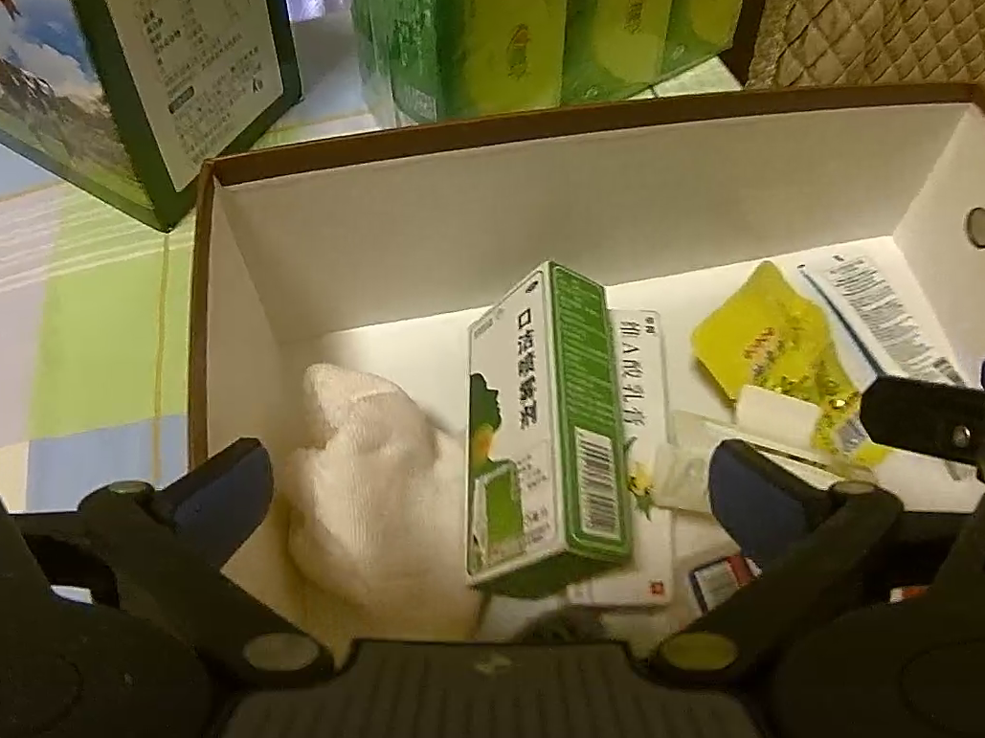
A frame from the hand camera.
Question: Imagine someone sliding the white cloth at column 376, row 491 over to the white box at column 558, row 204. Right or left, in the image?
Answer: Right.

Question: Is the green carton at column 553, row 424 positioned on the right or on the left of the white cloth at column 376, row 491, as seen in the image?
Answer: Right.

Question: To head to the white box at column 558, row 204, should the green carton at column 553, row 424 move down or up in the image?
Answer: Up.

Question: The white cloth at column 376, row 491 won't move. To reach it, does the white box at column 558, row 204 go up or down in the image?
Answer: Down.

